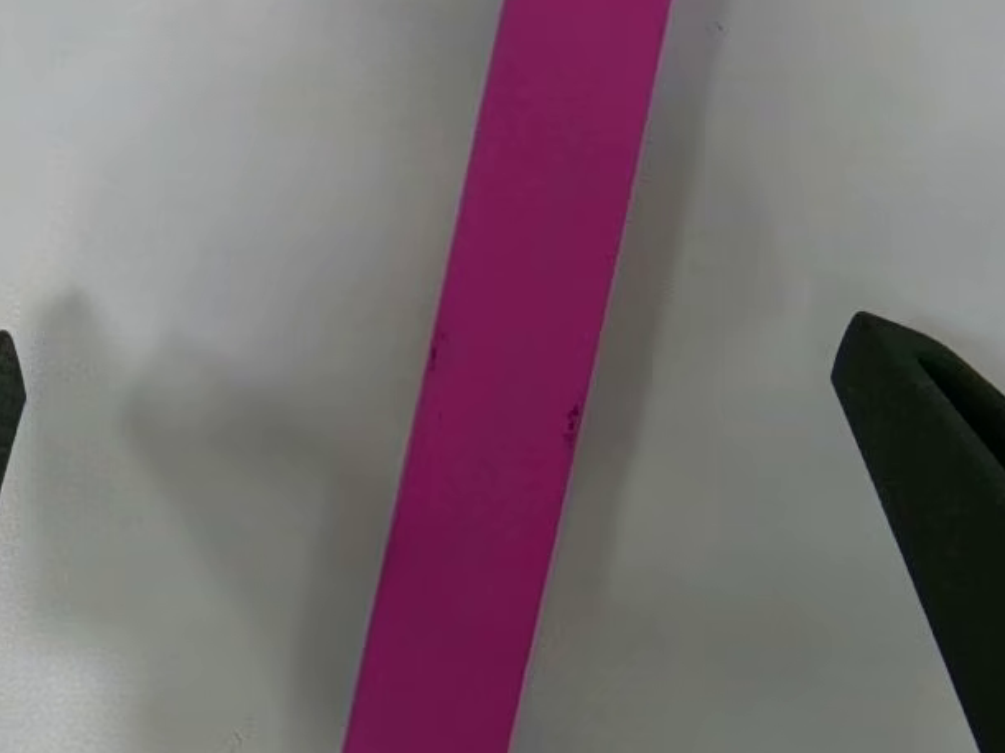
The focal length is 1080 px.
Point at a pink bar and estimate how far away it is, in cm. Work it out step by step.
Location: (509, 383)
Endpoints: (427, 360), (587, 394)
Size in pixels = √((587 - 427)² + (394 - 360)²) = 164 px
Physical size ≈ 1.9 cm
Distance = focal length × physical size / size in pixels = 1080 × 1.9 / 164 = 12.5 cm
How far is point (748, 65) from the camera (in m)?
0.140
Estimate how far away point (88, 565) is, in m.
0.144
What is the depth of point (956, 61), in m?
0.139
